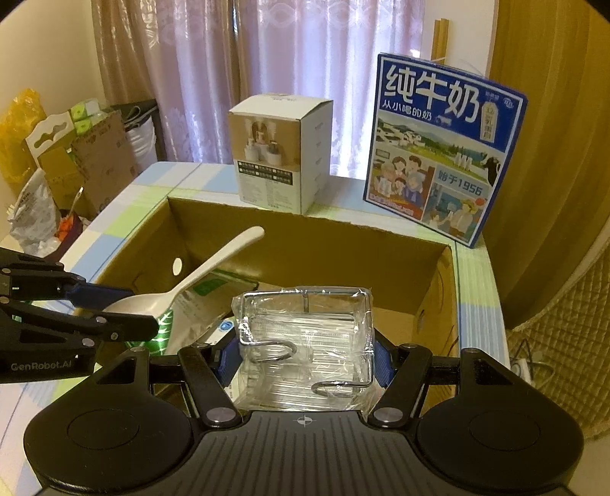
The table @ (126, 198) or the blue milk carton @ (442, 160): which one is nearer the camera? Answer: blue milk carton
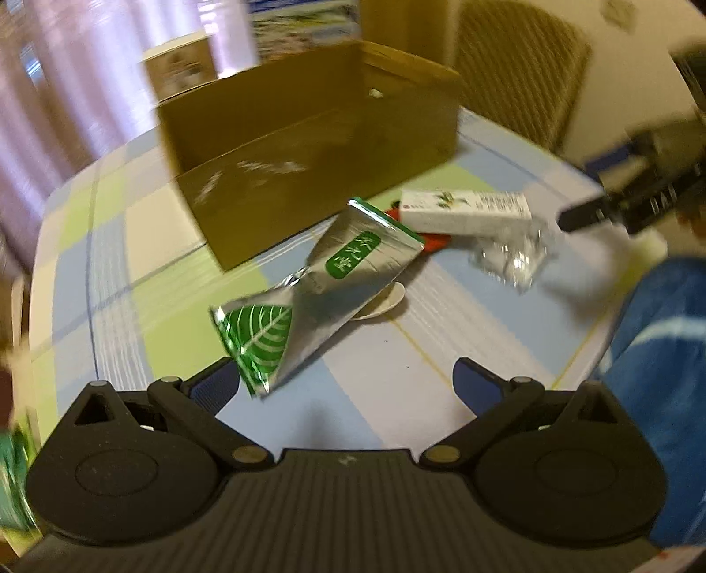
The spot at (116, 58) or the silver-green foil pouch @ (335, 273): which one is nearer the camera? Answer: silver-green foil pouch @ (335, 273)
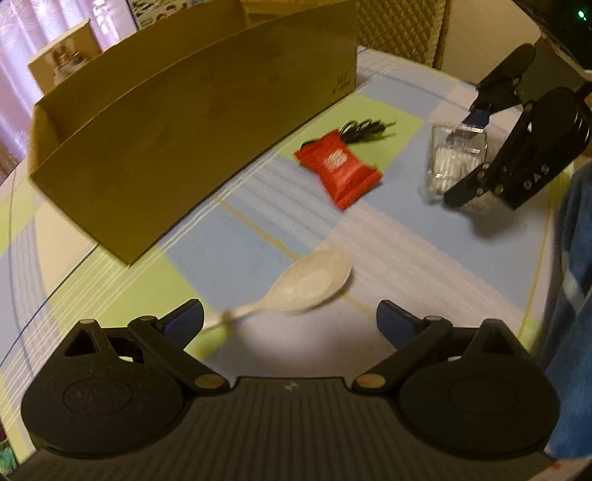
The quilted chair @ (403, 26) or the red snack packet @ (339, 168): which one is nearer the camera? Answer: red snack packet
